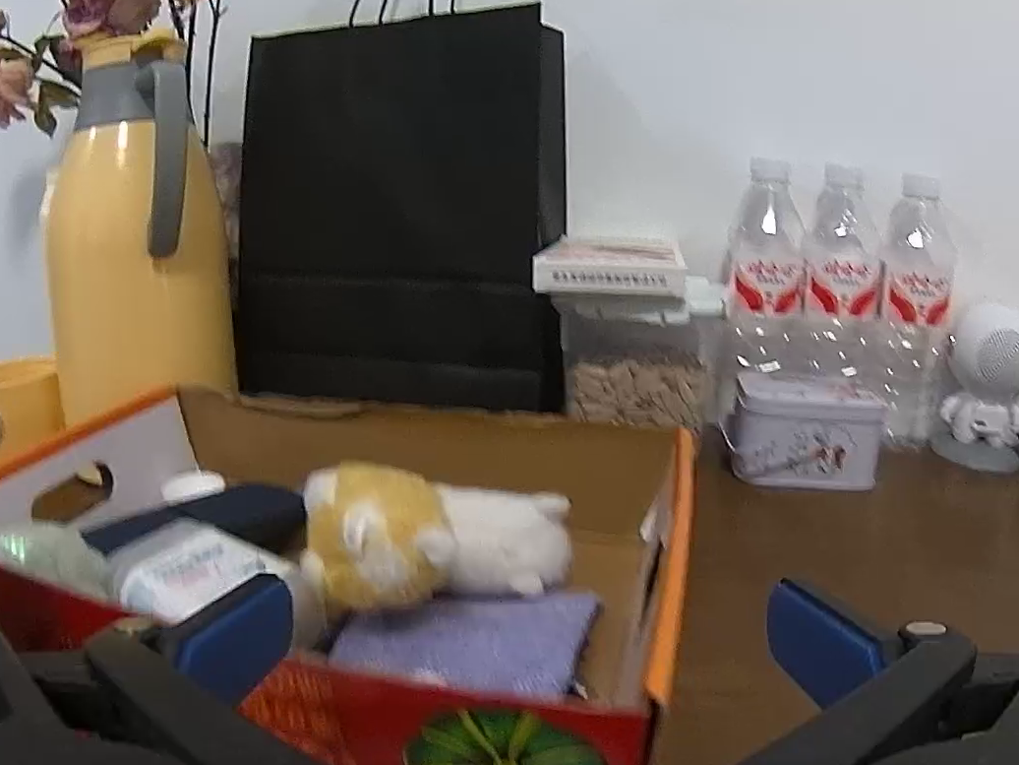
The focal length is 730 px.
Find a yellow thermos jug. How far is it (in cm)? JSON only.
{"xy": [135, 223], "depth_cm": 41.4}
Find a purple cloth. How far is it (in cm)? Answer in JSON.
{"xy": [484, 646], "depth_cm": 27.4}
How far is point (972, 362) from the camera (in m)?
0.512
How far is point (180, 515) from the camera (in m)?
0.349
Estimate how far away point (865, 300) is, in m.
0.524
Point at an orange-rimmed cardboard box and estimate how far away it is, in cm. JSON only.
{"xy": [627, 481], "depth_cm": 39.6}
